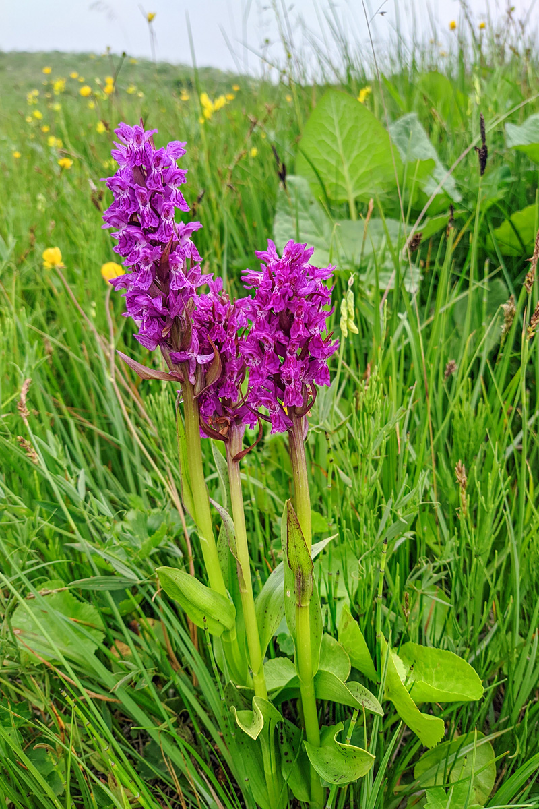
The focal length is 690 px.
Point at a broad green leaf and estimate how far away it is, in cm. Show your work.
Position in the image: (275, 598)
Edges: (262, 652), (333, 534)
Apparent size = √((333 − 262)² + (652 − 534)²) = 138 px
True size ≈ 5.9 cm
Distance = focal length × true size ÷ apparent size = 690 × 5.9 ÷ 138 = 29.5 cm
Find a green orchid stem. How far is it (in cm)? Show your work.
Position in the image: (206, 522)
Edges: (182, 384), (238, 680)
Apparent size = √((238 − 182)² + (680 − 384)²) = 301 px
True size ≈ 12.0 cm
Distance = focal length × true size ÷ apparent size = 690 × 12.0 ÷ 301 = 27.5 cm
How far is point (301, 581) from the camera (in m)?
0.264
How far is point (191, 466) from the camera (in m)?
0.274
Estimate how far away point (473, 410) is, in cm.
37.6
